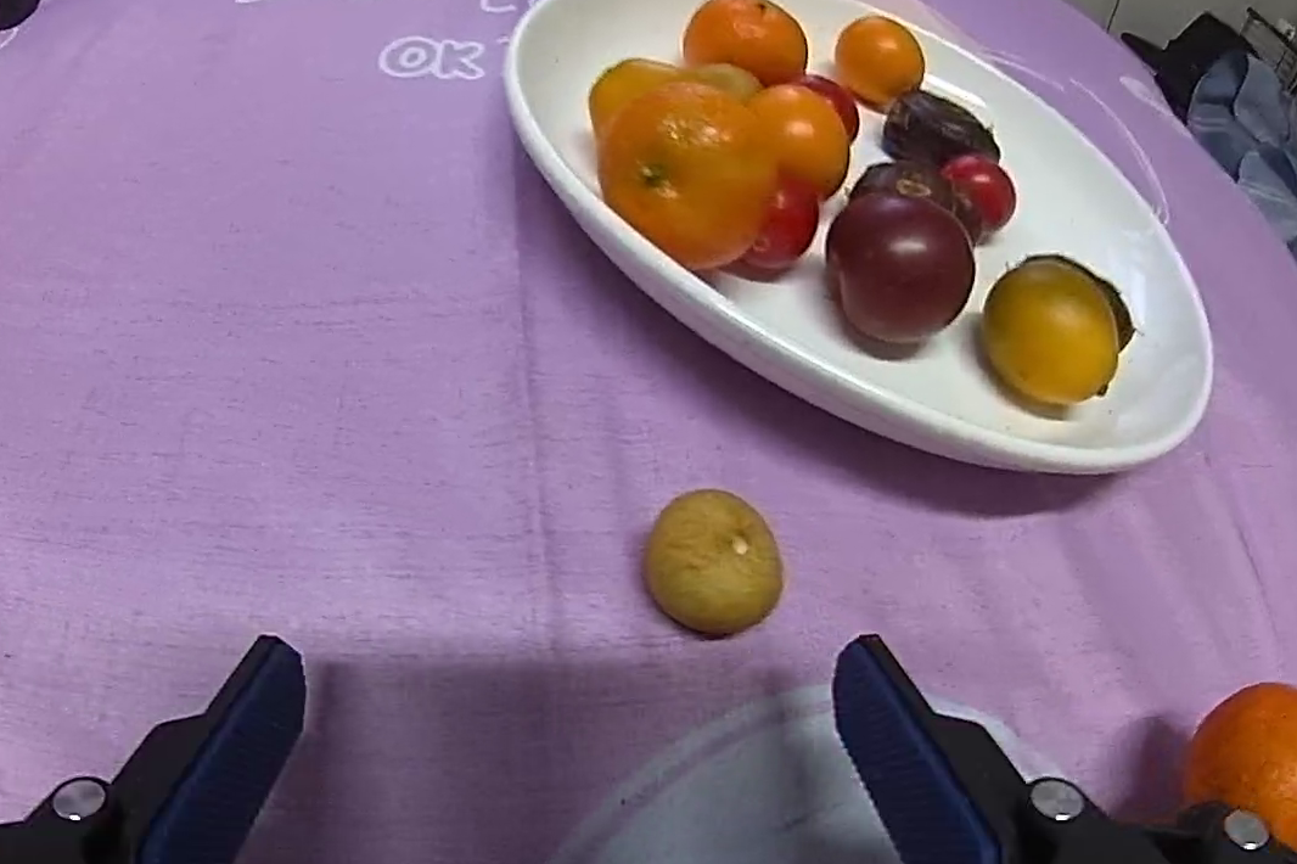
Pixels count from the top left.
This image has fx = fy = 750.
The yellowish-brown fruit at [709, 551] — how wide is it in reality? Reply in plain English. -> Probably around 2.5 cm.
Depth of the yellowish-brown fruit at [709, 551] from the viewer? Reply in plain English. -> About 13.0 cm.
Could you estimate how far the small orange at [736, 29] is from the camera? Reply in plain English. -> Roughly 22.6 cm from the viewpoint.
